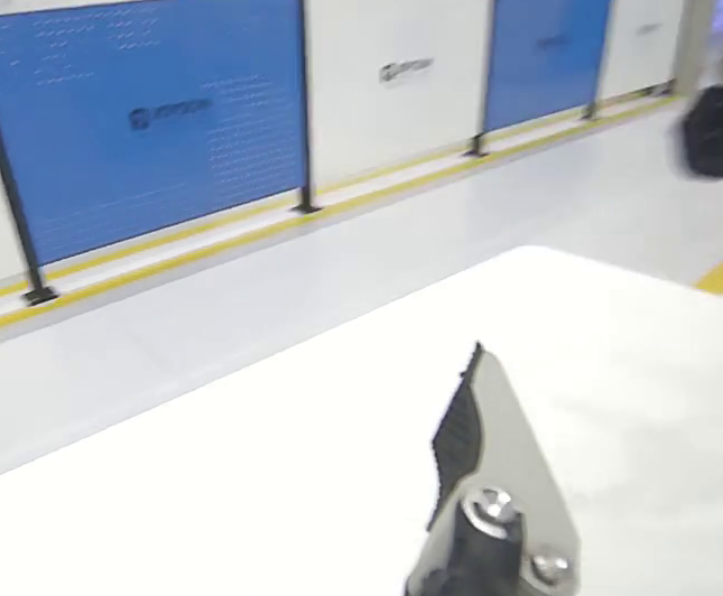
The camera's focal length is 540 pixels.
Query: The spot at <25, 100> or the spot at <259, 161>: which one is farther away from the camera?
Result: the spot at <259, 161>
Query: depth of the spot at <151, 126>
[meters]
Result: approx. 2.14m
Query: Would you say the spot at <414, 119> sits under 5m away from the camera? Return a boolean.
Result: true
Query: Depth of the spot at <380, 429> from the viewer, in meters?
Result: approx. 0.50m
